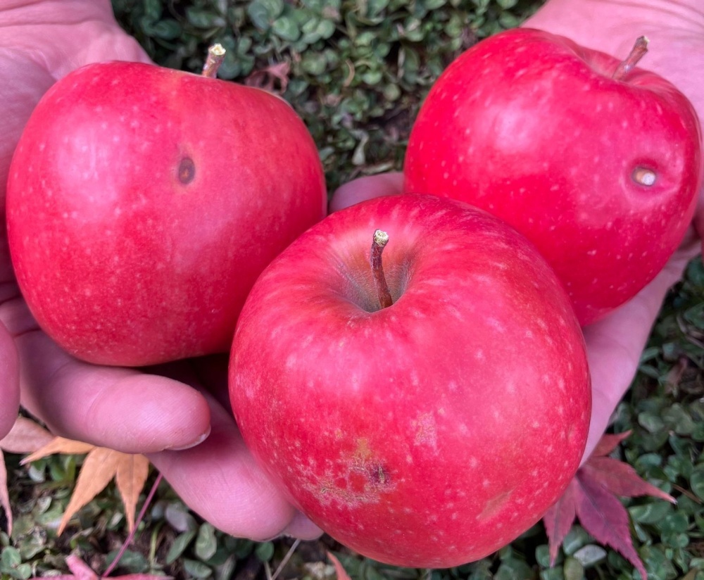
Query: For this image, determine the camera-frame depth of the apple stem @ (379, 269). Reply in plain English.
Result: Seen from the camera, the apple stem @ (379, 269) lies at a depth of 20.4 cm.
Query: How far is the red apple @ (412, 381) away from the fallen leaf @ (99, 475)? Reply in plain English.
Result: Straight-line distance, the red apple @ (412, 381) to the fallen leaf @ (99, 475): 13.7 cm.
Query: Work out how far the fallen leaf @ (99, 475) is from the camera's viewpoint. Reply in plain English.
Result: The depth of the fallen leaf @ (99, 475) is 29.1 cm.
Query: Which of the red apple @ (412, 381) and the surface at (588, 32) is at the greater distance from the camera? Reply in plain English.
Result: Between the red apple @ (412, 381) and the surface at (588, 32), the one lying at greater depth is the surface at (588, 32).
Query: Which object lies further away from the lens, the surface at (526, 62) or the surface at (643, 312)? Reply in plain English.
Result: Comparing how far the surface at (526, 62) and the surface at (643, 312) are from the camera, the farther is the surface at (643, 312).
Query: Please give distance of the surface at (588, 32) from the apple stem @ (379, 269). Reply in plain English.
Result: The estimated distance from the apple stem @ (379, 269) to the surface at (588, 32) is 15.5 cm.
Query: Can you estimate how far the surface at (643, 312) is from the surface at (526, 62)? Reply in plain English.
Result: Going straight from the surface at (526, 62) to the surface at (643, 312) covers 9.8 cm.
